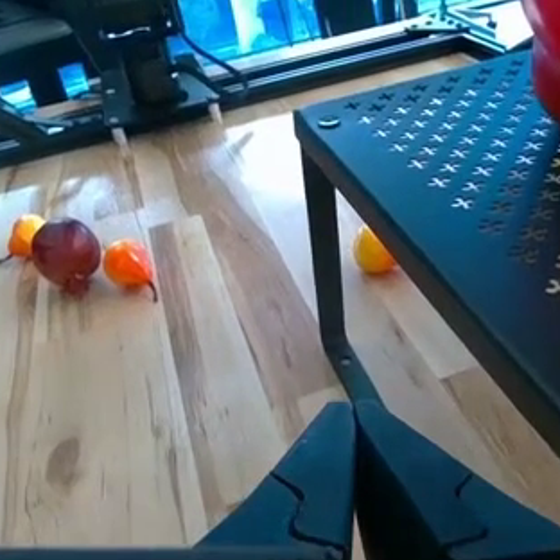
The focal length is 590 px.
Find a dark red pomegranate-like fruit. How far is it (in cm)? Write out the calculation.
Location: (67, 248)
Opposite edges: (34, 237), (96, 268)
Size in pixels = √((96 - 34)² + (268 - 237)²) = 69 px
True size ≈ 4.5 cm
Depth = focal length · true size / size in pixels = 590 · 4.5 / 69 = 38.5 cm
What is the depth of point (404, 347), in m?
0.33
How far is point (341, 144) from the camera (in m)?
0.23
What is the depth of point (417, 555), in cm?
6.7
